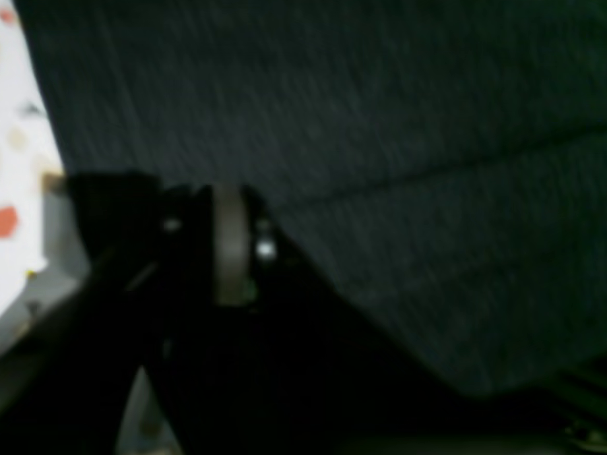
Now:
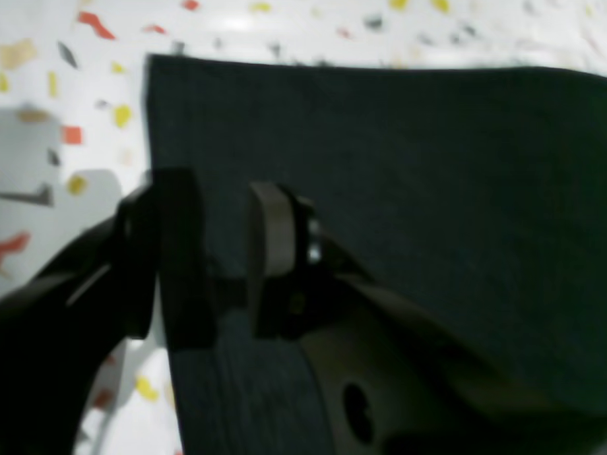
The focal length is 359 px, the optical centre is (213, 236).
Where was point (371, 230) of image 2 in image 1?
out of view
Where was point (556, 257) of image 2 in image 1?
out of view
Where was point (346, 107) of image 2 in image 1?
out of view
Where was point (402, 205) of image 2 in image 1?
out of view
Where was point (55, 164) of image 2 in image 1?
out of view
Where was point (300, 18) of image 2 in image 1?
out of view
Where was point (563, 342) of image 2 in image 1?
out of view
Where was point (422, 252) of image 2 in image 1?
out of view
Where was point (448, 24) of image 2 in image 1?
out of view
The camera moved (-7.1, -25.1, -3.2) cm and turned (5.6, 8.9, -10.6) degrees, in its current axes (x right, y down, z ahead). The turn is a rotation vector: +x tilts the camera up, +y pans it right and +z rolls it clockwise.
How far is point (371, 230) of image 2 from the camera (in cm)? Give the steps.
In image 1: out of view, so can't triangulate
Depth by eye ≈ 17.9 cm
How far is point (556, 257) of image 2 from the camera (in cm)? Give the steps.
In image 1: out of view, so can't triangulate
Depth by eye ≈ 18.8 cm
